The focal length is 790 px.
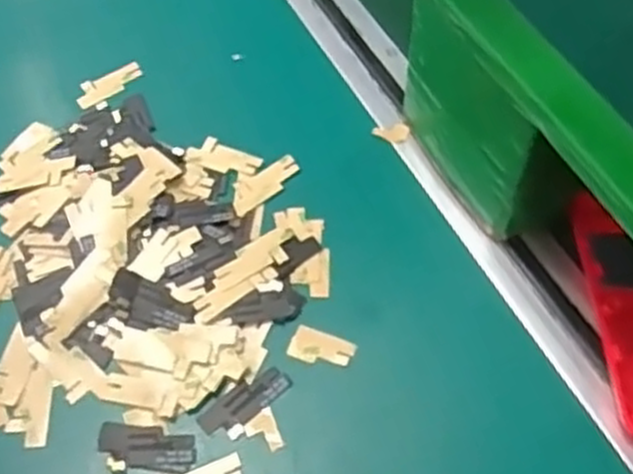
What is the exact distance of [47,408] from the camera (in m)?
0.347

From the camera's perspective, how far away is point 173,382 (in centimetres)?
34.5

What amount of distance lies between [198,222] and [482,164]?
0.138 metres

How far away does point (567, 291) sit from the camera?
1.206ft

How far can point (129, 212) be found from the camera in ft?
1.255

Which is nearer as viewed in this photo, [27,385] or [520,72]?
[520,72]

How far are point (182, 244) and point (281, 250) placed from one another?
47 millimetres

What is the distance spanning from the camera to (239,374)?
34.8cm

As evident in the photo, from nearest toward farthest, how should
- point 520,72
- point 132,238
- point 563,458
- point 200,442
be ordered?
1. point 520,72
2. point 200,442
3. point 132,238
4. point 563,458

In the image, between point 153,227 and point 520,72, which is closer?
point 520,72

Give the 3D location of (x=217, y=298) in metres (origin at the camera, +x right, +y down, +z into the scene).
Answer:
(-0.045, 0.028, 0.365)

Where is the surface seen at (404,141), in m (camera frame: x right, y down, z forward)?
(0.047, -0.051, 0.417)

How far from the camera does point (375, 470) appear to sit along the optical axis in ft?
2.424

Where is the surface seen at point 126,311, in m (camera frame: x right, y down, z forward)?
(-0.086, 0.033, 0.362)

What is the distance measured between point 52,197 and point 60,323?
69mm

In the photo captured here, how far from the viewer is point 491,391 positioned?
722mm

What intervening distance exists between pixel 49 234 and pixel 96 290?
1.59 inches

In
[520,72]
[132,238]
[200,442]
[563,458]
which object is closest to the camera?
[520,72]

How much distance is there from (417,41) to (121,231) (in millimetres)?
168

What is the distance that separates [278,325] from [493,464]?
0.420m

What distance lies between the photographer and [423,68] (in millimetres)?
371

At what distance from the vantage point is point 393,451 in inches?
29.13

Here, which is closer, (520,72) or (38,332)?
(520,72)
